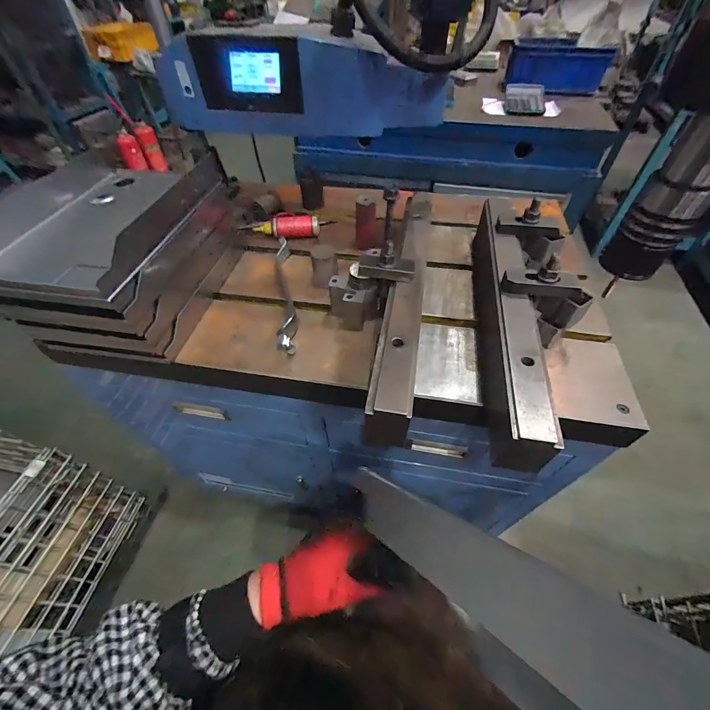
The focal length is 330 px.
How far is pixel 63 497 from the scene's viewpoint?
30.35 inches

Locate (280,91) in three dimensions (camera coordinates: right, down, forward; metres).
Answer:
(-0.139, -0.488, 0.617)

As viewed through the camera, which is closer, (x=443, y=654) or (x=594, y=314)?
(x=443, y=654)

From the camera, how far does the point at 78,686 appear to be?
0.24 meters

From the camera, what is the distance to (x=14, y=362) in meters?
0.78

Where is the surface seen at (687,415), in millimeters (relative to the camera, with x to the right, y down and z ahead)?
(1346, 243, 1347)

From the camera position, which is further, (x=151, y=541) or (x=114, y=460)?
(x=151, y=541)

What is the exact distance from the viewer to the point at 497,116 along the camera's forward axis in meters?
1.05

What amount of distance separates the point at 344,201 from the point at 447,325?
0.46 meters

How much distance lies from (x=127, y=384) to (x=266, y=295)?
1.930ft

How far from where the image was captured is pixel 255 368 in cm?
47.6

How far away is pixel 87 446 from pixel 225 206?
0.80 m

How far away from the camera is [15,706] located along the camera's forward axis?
0.704 feet

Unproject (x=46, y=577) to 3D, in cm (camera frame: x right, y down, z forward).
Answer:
(-70.0, 50.5, 75.5)

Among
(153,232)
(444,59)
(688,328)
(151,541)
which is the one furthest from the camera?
(688,328)

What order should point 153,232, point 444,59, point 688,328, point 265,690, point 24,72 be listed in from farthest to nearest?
1. point 24,72
2. point 688,328
3. point 444,59
4. point 153,232
5. point 265,690

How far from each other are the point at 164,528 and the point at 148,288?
40.10 inches

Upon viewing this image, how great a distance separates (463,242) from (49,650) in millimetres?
776

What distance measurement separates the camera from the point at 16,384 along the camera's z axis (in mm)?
790

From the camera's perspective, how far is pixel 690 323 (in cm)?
147.4

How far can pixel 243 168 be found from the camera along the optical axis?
2.852 ft

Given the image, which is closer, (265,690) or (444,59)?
(265,690)

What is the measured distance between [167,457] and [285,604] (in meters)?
1.00
